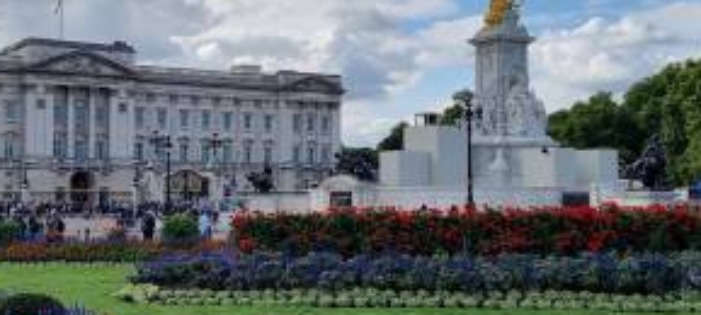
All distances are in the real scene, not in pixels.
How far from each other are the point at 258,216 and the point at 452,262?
12.8 feet

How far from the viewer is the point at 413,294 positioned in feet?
56.8

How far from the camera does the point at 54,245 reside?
89.9 feet

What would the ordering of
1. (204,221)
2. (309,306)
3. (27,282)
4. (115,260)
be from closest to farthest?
(309,306) → (27,282) → (115,260) → (204,221)

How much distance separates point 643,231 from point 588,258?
1464 mm

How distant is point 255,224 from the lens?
19.8 meters

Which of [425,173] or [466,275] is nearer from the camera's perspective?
[466,275]

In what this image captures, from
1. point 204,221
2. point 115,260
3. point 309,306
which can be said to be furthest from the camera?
point 204,221

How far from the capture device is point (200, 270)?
721 inches

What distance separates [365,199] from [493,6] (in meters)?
10.2

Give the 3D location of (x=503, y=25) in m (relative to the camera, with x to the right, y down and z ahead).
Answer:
(6.21, -5.38, 47.59)

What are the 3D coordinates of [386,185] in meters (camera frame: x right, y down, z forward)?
(1.42, 1.11, 45.68)

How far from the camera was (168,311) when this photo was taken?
16.0 metres

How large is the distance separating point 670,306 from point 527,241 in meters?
2.89

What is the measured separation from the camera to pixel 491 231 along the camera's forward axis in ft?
62.2

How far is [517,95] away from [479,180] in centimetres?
398

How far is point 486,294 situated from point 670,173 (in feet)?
208

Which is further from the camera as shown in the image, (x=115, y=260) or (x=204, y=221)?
(x=204, y=221)

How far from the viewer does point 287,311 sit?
52.8 feet

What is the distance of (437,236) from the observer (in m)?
18.9

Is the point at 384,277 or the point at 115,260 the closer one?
the point at 384,277

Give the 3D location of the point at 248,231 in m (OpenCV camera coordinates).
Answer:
(-1.76, 1.28, 19.79)

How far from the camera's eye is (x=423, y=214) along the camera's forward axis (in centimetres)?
1932
